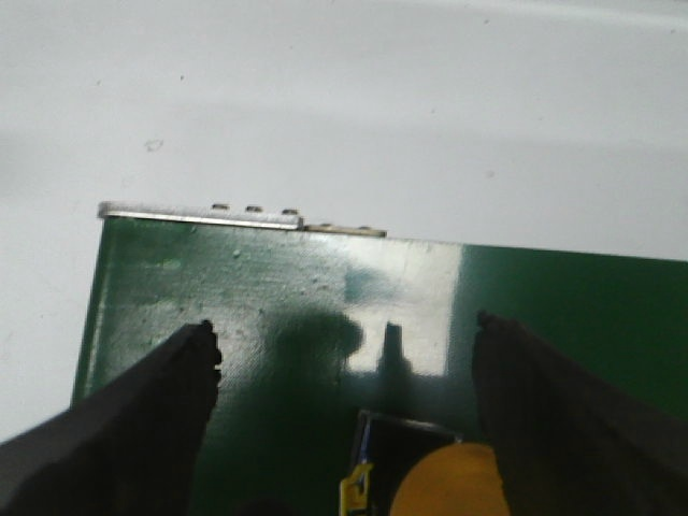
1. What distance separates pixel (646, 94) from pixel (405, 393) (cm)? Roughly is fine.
~23 cm
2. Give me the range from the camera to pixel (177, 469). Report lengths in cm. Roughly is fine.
~10 cm
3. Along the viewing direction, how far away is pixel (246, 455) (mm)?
~191 mm
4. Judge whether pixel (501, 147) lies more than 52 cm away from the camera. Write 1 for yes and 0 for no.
0
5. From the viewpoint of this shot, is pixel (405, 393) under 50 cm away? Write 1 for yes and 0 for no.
1
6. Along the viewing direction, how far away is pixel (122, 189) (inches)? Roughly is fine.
~11 in
